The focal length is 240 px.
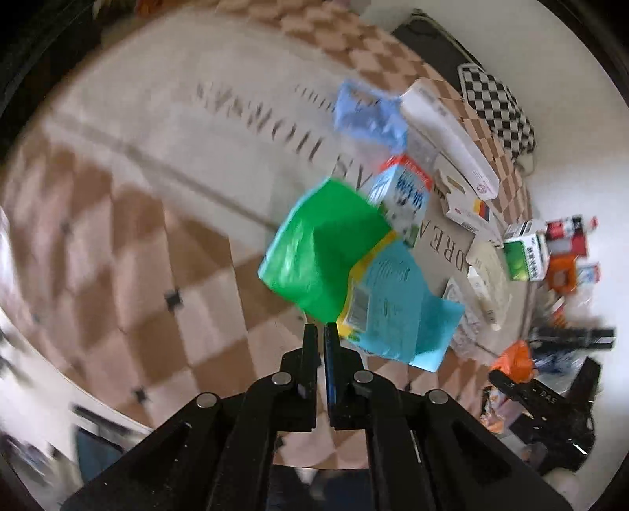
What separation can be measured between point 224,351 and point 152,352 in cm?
6.3

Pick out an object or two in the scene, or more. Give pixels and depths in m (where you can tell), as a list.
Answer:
- long white box (448,134)
- crumpled blue bag (370,118)
- checked tablecloth (118,244): 0.147 m
- green-and-white medicine box (525,256)
- small milk carton (405,197)

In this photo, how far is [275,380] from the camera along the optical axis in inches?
2.99

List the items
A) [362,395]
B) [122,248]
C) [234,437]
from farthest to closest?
[122,248] → [362,395] → [234,437]

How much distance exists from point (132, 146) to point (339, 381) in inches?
9.58

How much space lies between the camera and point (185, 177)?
17.4 cm

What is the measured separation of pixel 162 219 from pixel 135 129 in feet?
0.339

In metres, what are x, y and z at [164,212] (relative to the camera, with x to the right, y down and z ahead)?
(-0.124, -0.047, 0.166)

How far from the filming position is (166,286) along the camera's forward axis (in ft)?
0.538

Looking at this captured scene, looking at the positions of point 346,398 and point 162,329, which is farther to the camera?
point 162,329

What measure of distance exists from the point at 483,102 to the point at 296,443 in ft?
4.234

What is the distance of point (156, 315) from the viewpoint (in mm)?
158

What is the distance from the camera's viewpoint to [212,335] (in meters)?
0.176

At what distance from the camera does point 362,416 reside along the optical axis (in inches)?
2.61

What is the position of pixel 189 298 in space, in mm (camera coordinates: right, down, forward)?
(-100, 22, 171)

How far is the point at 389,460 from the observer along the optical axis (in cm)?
4.2

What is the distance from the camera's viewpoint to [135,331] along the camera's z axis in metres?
0.149

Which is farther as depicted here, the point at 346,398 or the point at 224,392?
the point at 224,392
